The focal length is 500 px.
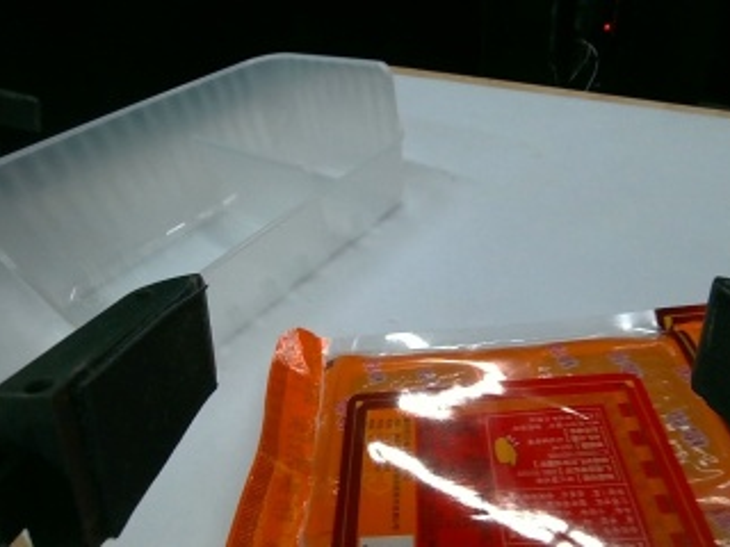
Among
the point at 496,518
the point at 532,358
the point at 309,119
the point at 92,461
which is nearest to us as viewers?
the point at 92,461

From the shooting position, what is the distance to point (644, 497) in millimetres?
147

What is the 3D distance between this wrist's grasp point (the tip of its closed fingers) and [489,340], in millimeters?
122

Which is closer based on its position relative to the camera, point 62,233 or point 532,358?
point 532,358

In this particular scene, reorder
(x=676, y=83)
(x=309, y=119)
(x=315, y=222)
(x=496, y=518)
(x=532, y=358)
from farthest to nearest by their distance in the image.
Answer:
(x=676, y=83) > (x=309, y=119) > (x=315, y=222) > (x=532, y=358) > (x=496, y=518)

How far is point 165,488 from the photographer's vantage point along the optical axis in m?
0.212

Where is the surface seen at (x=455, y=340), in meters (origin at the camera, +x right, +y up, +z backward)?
(0.042, -0.031, -0.228)

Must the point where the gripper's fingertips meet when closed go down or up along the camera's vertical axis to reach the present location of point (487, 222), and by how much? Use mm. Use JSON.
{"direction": "up", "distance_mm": 42}

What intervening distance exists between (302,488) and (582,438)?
0.102 meters

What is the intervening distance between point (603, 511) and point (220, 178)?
0.330 m

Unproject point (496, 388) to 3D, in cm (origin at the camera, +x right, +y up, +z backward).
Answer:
(5.2, -4.5, -19.0)

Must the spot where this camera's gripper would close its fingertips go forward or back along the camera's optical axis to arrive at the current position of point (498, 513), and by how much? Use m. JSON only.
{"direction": "forward", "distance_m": 0.041}

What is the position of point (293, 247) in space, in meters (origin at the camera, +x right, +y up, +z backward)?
(-0.040, 0.015, -0.285)

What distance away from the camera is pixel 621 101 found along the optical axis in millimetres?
430

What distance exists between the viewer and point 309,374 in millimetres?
216

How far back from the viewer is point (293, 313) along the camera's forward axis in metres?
0.282

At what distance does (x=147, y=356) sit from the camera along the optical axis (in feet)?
0.238

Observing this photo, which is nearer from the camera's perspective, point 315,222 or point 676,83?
point 315,222

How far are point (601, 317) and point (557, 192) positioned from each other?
0.452 feet

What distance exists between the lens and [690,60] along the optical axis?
138.2 centimetres

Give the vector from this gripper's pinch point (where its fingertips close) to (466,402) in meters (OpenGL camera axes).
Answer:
(0.021, -0.041, -0.077)

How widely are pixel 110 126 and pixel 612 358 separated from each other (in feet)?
1.037

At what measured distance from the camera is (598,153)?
0.362 metres

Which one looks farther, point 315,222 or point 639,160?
point 639,160

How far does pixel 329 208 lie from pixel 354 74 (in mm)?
107

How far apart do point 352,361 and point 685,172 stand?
272 millimetres

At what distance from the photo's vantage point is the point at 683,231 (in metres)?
0.277
